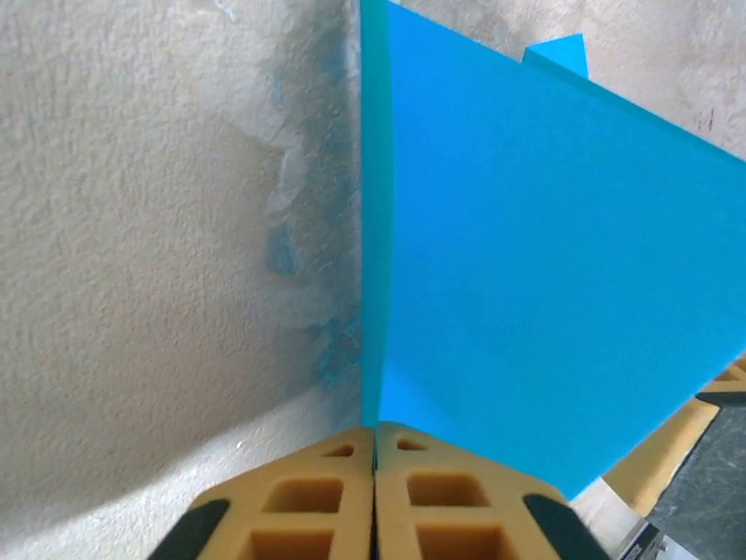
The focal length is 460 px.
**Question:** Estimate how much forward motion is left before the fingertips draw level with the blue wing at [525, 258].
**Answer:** 1.9 cm

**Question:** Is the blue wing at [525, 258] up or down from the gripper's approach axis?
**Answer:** up

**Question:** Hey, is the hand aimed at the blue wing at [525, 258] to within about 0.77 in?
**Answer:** no

